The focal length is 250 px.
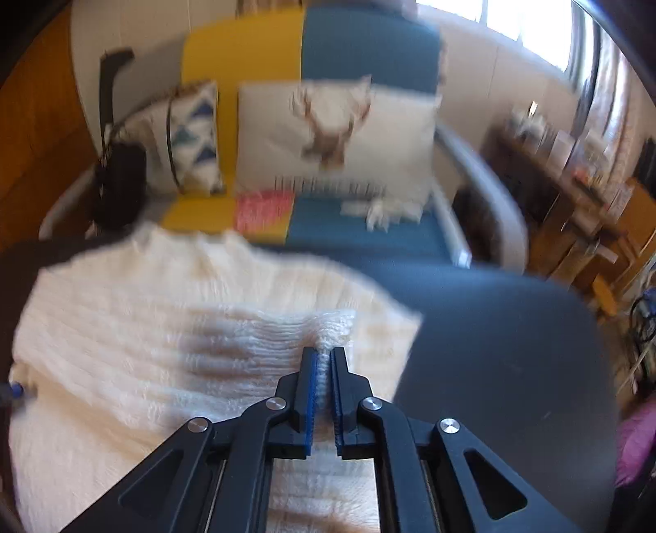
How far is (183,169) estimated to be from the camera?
1.824 ft

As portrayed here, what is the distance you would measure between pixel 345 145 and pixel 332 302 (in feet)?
1.490

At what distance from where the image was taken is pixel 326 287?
211mm

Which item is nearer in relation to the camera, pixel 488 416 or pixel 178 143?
pixel 488 416

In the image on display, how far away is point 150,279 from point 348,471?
0.245 metres

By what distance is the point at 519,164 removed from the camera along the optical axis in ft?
2.371

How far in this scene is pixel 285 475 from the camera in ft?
0.404

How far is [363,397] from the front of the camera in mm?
86

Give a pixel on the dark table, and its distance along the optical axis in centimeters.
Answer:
(513, 349), 18.9 centimeters

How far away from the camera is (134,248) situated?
223mm

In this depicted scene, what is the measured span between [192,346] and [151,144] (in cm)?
67.2

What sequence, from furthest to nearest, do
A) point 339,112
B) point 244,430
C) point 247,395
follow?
point 339,112, point 247,395, point 244,430

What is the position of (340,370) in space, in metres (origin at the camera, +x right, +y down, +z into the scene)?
(0.007, 0.040, 0.105)

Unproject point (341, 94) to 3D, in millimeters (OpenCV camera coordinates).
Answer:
(38, -440, 469)

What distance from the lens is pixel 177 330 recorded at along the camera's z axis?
0.591 feet

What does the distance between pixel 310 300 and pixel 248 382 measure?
0.082 m

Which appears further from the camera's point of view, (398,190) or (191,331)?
(398,190)

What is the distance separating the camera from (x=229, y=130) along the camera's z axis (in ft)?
1.911
